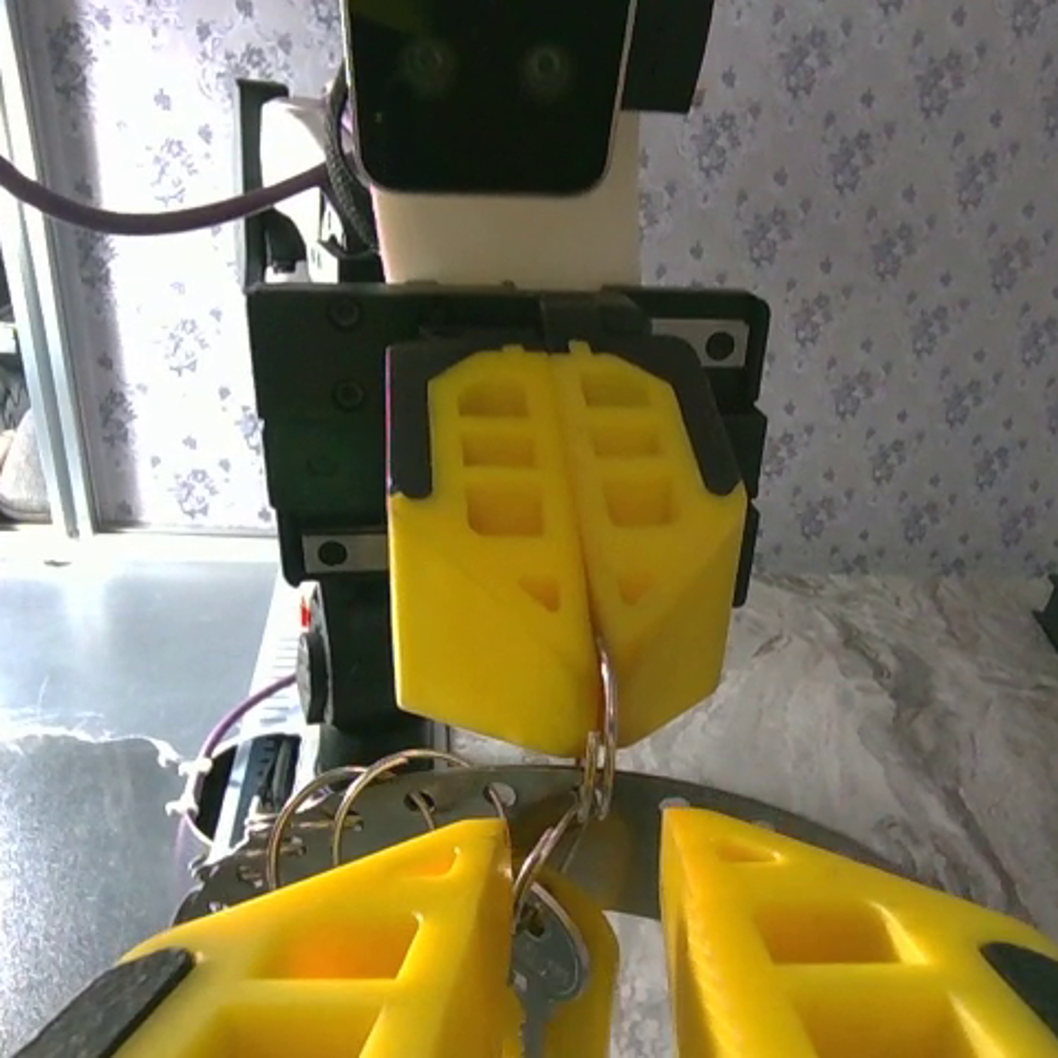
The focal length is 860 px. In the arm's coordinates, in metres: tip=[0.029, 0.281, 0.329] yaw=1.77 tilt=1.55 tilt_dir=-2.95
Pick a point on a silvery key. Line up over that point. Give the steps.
Silvery key: at (543, 966)
Where the gripper would land: (571, 961)
Error right in the picture: about -0.004 m
Error up in the picture: about 0.002 m
Picture right, in the arm's axes = (cos(yaw), sin(yaw)) = (cos(1.77), sin(1.77)) = (-0.198, 0.980)
Picture up, in the arm's axes = (-sin(yaw), cos(yaw)) = (-0.980, -0.198)
Move = error right * picture right + error up * picture up = -0.004 * (-0.198, 0.980) + 0.002 * (-0.980, -0.198) = (-0.001, -0.004) m
Goal = tip + move = (0.029, 0.281) + (-0.001, -0.004) = (0.028, 0.277) m
Distance to move = sqrt((-0.001)^2 + (-0.004)^2) = 0.004 m
Lined up before moving (within 0.02 m)? 0.004 < 0.02, so yes
